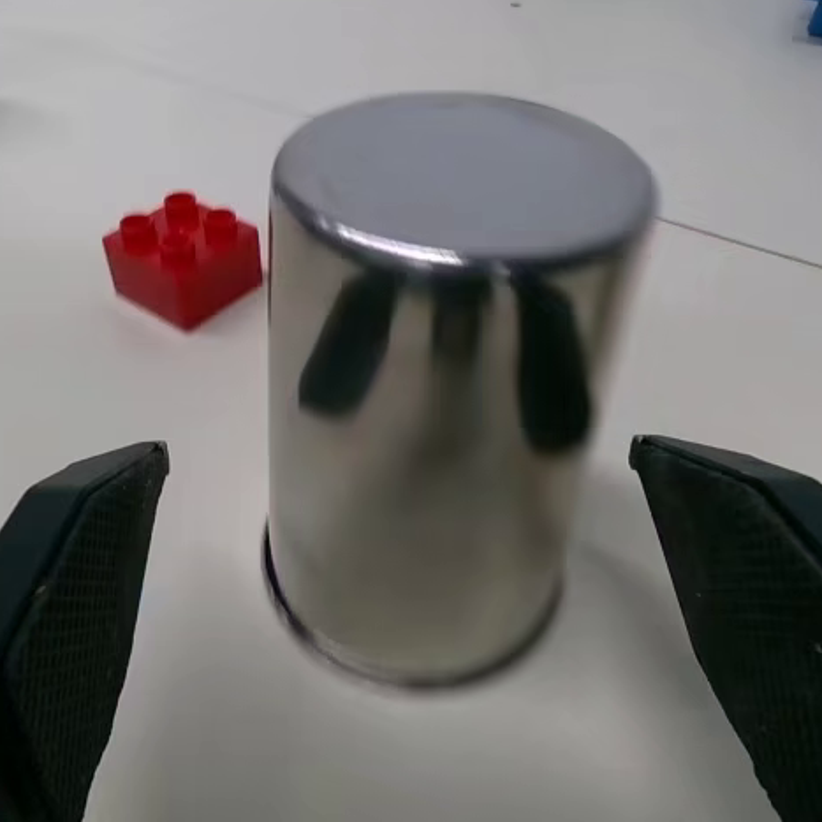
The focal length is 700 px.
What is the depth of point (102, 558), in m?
0.07
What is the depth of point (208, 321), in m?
0.21
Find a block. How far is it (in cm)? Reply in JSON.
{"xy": [183, 259], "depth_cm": 19.3}
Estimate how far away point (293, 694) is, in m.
0.12
